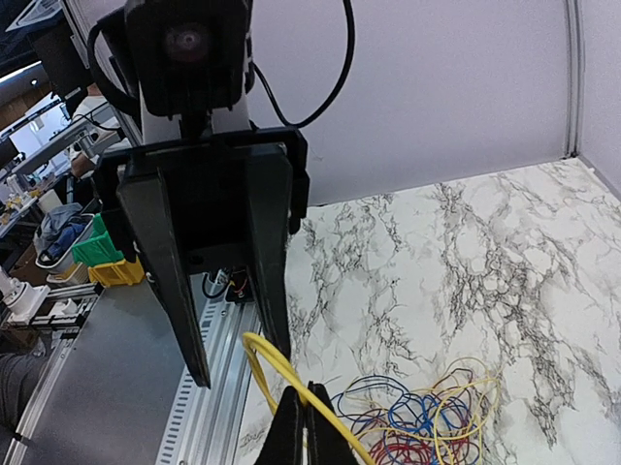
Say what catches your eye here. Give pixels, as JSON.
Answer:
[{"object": "yellow cable", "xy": [277, 360]}]

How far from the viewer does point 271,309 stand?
4.46 inches

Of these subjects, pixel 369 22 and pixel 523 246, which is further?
pixel 369 22

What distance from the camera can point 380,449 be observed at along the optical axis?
32.0 cm

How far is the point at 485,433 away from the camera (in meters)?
0.288

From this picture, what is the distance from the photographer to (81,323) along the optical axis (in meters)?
0.689

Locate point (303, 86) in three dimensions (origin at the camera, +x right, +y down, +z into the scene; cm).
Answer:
(0.2, -29.5, 64.6)

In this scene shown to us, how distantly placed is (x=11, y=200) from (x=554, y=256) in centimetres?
364.5

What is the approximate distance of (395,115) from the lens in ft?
2.170

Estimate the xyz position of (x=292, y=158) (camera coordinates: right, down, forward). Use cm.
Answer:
(-0.5, -3.6, 16.2)

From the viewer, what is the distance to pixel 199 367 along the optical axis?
0.099 meters

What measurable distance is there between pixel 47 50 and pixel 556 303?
48.64 inches

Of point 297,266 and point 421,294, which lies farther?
point 297,266

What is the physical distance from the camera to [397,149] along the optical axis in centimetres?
71.1

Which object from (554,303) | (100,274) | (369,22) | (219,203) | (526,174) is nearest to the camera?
(219,203)

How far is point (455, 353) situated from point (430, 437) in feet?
0.384

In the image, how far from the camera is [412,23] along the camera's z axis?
0.534 m

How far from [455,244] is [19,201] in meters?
3.434
